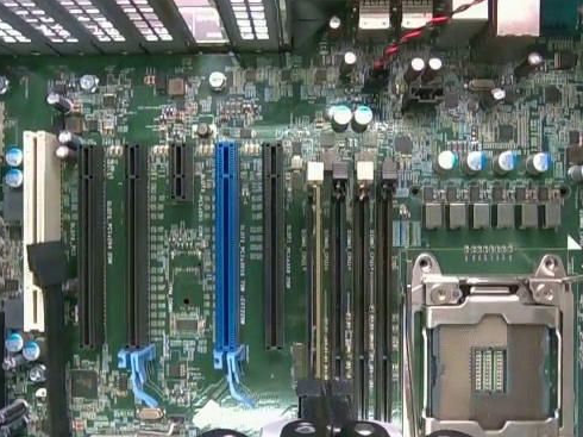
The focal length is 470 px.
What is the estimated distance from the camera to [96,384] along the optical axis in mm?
210

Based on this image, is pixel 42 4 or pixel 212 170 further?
pixel 212 170

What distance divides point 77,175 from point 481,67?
0.188 m

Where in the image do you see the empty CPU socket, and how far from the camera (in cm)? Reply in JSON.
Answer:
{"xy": [488, 359], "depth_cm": 20.3}

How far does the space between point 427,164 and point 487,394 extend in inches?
4.13

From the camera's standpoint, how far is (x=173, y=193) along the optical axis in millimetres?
204

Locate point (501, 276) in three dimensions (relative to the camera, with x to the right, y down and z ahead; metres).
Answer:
(0.093, 0.026, 0.206)

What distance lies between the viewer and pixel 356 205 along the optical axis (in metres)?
0.205

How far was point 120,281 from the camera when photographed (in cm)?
21.1

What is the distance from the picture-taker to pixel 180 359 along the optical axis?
21.0cm

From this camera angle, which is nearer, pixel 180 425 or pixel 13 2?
pixel 13 2

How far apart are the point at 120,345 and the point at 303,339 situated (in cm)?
8.3

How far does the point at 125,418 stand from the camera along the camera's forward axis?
0.687 ft

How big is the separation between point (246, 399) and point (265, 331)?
0.029 meters

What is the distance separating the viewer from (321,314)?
207mm

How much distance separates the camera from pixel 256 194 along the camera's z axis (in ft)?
0.693

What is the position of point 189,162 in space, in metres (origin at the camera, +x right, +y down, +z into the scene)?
(-0.045, -0.025, 0.208)

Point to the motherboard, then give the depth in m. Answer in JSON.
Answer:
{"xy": [202, 98], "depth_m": 0.213}
